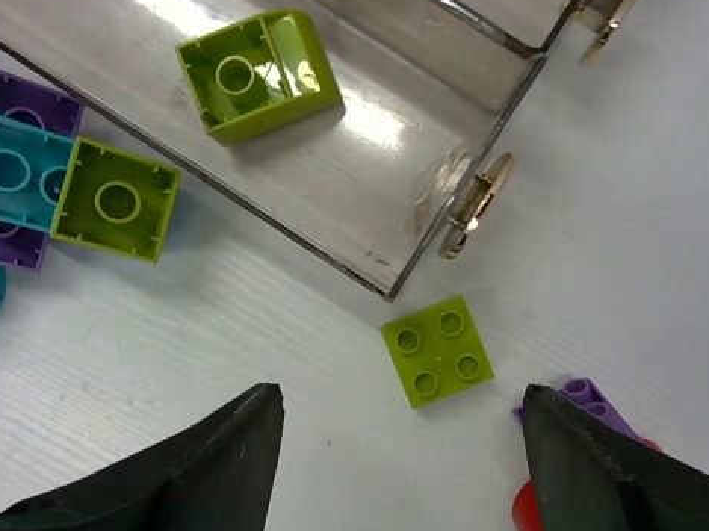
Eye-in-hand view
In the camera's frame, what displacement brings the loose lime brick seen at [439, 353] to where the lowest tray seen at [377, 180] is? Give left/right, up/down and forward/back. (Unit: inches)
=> 0.9 inches left, 2.5 inches up and 0.7 inches forward.
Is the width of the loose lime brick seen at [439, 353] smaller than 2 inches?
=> Yes.
